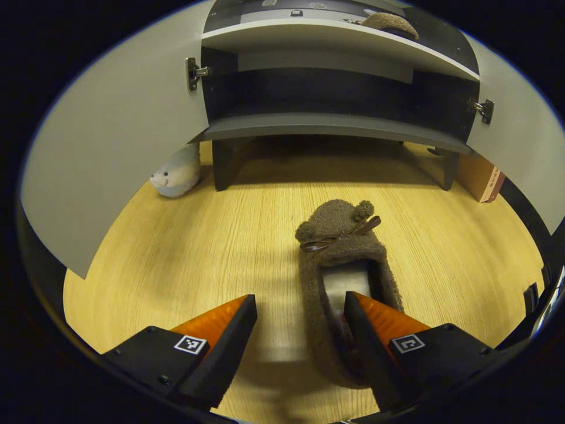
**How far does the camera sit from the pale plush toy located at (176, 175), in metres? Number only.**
0.307

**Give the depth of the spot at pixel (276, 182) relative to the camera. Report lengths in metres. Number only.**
0.360

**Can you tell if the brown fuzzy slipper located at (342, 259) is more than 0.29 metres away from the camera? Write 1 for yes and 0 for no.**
0

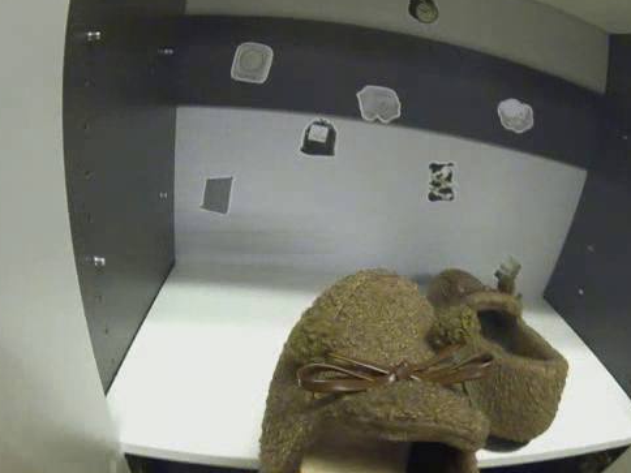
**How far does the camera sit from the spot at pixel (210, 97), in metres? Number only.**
0.433

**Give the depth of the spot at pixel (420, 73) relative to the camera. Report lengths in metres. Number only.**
0.436

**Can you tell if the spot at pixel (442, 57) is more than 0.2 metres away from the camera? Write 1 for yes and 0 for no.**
1

